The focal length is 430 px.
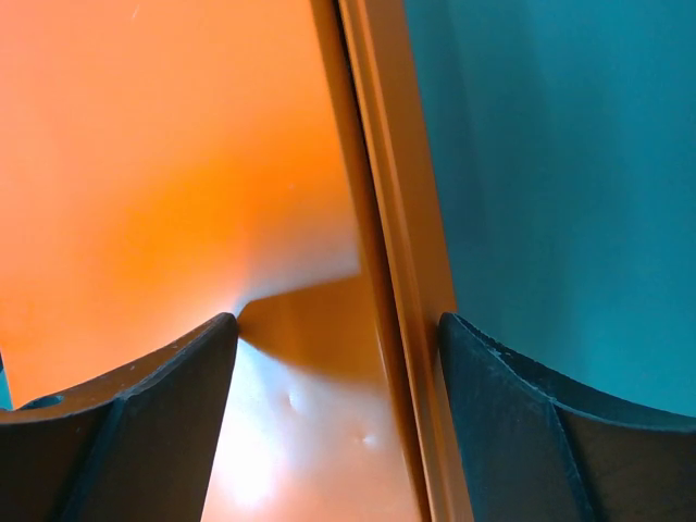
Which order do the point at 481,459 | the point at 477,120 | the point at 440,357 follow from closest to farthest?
the point at 481,459
the point at 440,357
the point at 477,120

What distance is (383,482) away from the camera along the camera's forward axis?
5.32 inches

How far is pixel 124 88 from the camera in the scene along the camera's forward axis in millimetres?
152

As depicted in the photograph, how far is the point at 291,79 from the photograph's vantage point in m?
0.124

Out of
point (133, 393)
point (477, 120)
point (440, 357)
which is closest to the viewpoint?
point (133, 393)

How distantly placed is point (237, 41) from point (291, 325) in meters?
0.090

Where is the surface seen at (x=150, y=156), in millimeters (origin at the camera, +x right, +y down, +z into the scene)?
(-71, -39, 153)

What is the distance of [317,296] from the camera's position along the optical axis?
0.134 m

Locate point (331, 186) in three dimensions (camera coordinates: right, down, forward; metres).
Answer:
(-0.005, -0.023, 0.125)

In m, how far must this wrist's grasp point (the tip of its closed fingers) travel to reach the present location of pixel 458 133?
0.093

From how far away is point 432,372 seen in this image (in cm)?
13.1

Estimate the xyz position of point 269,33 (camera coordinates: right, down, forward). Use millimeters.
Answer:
(-23, -68, 125)

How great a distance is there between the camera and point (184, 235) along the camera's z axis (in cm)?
15.3

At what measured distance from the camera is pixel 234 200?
14.1 cm

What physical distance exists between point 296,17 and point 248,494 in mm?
164

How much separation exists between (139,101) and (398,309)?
0.117 meters

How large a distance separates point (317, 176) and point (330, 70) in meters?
0.030

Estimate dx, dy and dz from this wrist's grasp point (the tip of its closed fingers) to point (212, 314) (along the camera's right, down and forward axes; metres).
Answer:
(-0.045, -0.002, 0.004)

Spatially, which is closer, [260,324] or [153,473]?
[153,473]

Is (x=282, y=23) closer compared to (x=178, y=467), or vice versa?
(x=178, y=467)

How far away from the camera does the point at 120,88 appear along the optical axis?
6.03 inches

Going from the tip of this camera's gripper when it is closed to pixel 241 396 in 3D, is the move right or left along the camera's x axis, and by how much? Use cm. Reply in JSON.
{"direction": "left", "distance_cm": 3.5}

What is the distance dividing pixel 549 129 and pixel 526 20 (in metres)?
0.042

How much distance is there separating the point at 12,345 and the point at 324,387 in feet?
0.597

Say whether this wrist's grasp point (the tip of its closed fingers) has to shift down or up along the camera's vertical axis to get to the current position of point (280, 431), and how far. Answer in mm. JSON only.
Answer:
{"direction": "down", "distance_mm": 38}

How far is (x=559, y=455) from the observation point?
0.068 m

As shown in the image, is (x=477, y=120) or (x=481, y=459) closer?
(x=481, y=459)
